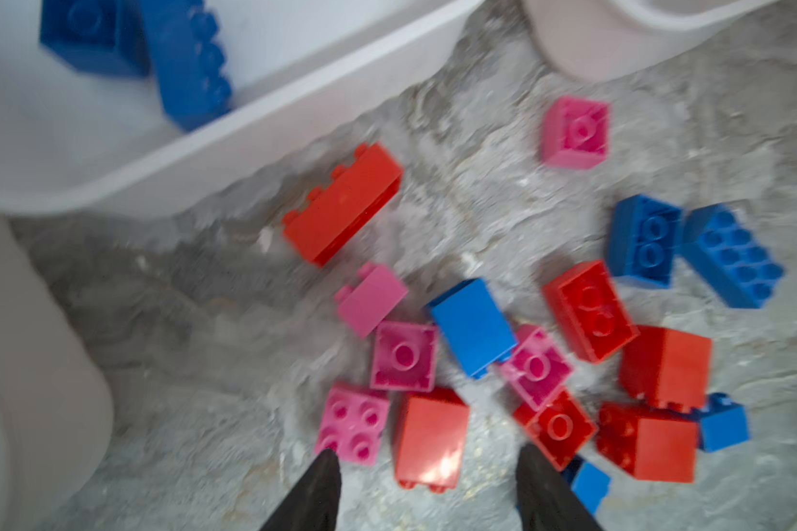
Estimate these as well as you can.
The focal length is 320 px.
The Euclidean distance from the gripper fingertips to the pink brick seen at 406,341 is 7.9 cm.
The small blue studded plastic brick seen at 734,263 lies ahead of the gripper tips, along the gripper axis, by 12.4 cm.
On the wrist cam picture, the small blue studded plastic brick seen at 734,263 is away from where the fingers aim, vertically, by 0.5 cm up.
The side offset from the fingertips to the small blue studded plastic brick seen at 734,263 works out to 19.7 cm to the right.
